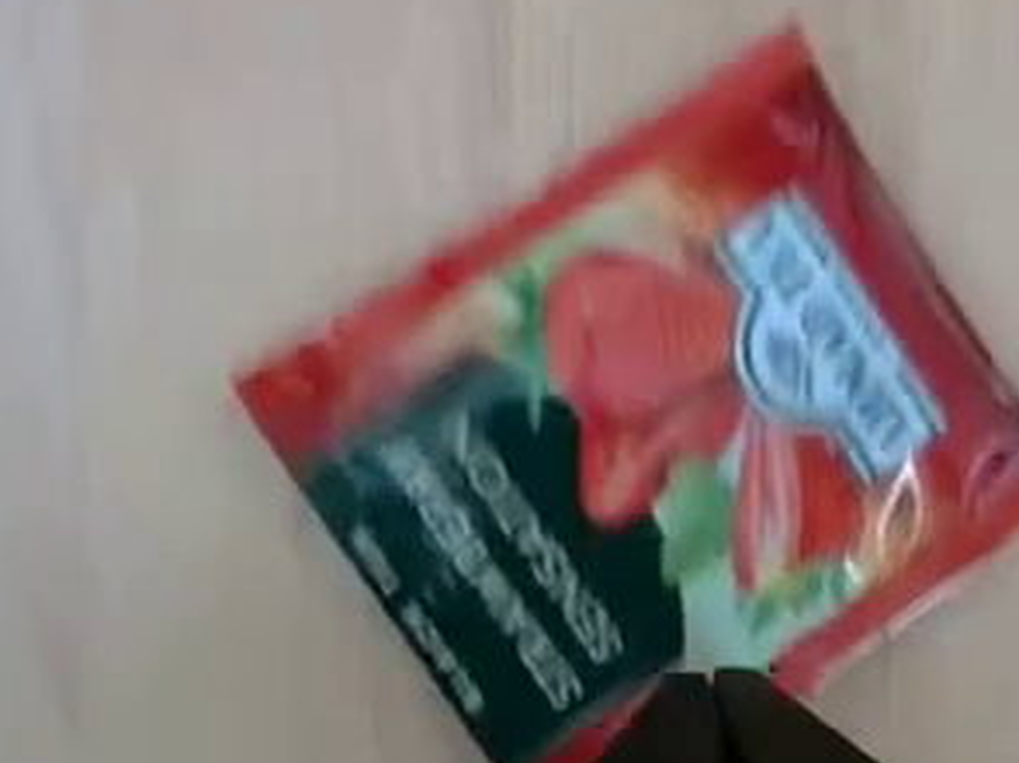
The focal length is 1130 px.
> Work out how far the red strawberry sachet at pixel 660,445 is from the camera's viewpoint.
127 millimeters
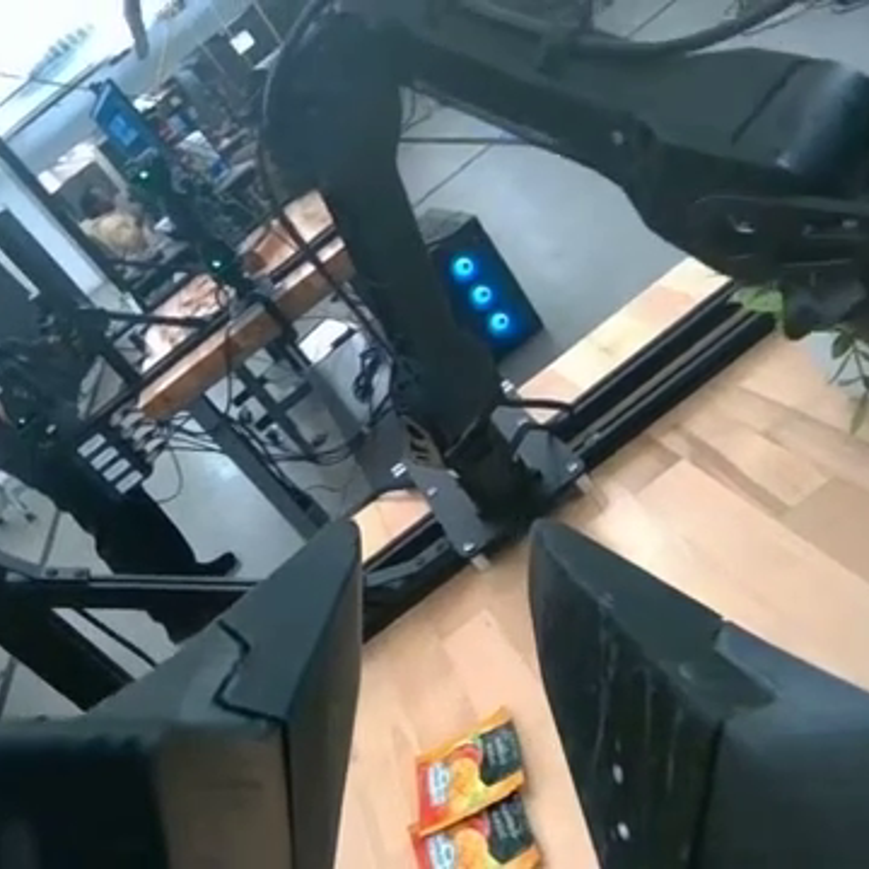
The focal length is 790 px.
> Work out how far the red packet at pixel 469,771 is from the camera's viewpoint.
498 millimeters
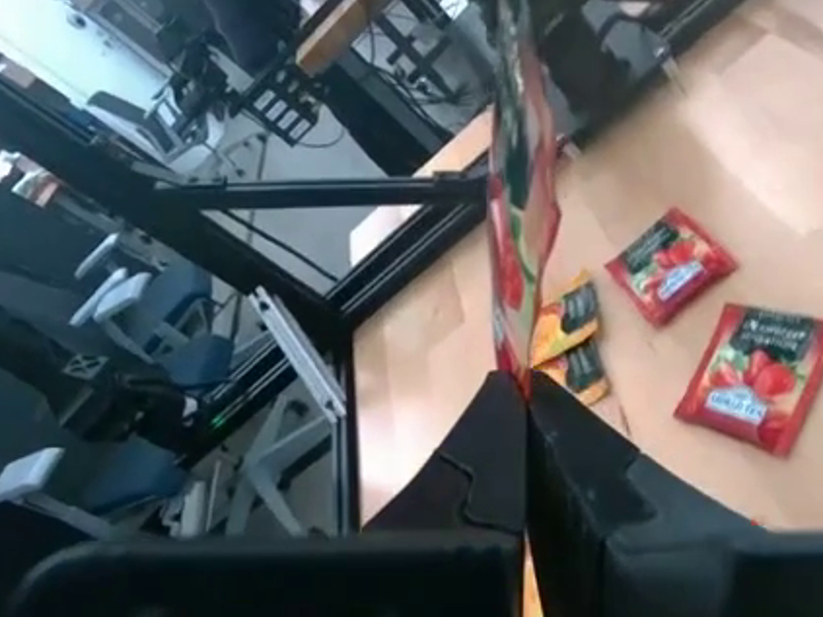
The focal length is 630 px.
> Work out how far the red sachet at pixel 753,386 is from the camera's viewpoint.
335 millimeters
